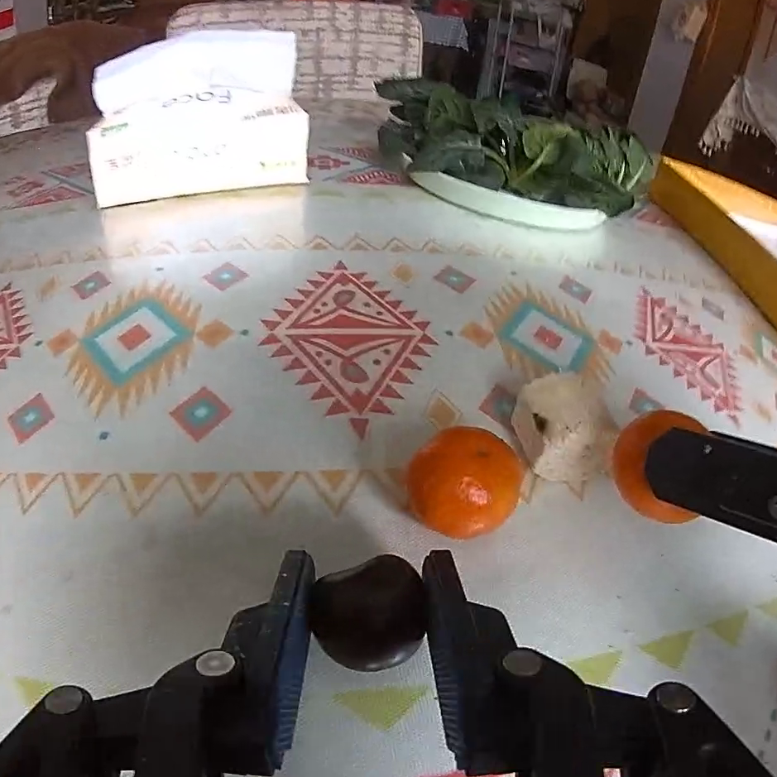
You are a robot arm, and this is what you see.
(1) I need the width of the round orange mandarin. Measure in cm. A rough figure will do. Tell me briefly.
Solution: Probably around 3 centimetres.
(2) Which object has the greater depth, the round orange mandarin or the dark chestnut? Answer in a sentence.
Solution: It would be the round orange mandarin.
(3) So how far away from us is the patterned tablecloth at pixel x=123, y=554 in this picture (cm)? A rough figure will do. Answer in a sentence.
Solution: The patterned tablecloth sits about 14 centimetres away.
